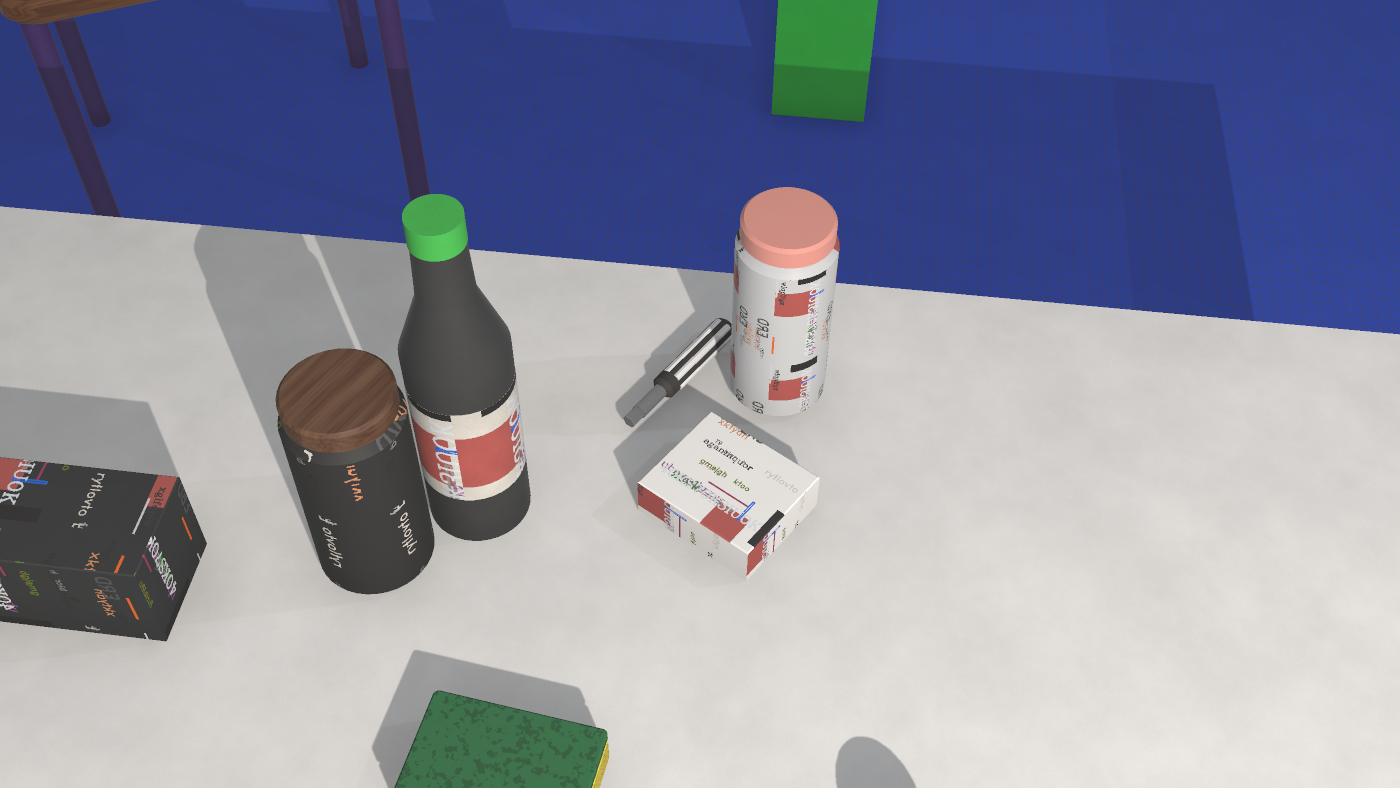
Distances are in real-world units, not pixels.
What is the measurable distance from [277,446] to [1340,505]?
25.49 inches

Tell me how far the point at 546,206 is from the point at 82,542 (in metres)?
1.326

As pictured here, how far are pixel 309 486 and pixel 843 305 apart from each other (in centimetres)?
39.2

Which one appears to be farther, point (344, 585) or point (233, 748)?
point (344, 585)

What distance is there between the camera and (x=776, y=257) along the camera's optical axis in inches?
33.17

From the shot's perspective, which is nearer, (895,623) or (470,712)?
(470,712)

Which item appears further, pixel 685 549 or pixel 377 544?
pixel 685 549

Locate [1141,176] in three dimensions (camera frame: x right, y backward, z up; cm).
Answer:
(62.4, -213.4, 30.7)

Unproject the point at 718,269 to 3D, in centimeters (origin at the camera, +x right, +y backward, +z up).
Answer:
(2.5, -200.4, 16.5)

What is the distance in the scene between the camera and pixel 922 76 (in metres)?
2.276

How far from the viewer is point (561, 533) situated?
89.0 centimetres

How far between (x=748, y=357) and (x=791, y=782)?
10.14 inches

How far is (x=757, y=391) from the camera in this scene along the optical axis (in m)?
0.930

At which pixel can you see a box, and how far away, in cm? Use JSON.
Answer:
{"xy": [728, 494], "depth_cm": 87.5}

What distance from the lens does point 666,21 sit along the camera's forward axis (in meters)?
2.359

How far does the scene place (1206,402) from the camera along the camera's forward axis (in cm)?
96.2

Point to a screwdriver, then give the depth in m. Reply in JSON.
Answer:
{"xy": [683, 367], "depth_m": 0.954}

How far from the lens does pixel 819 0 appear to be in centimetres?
205.1

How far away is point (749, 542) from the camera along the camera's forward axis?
0.853m
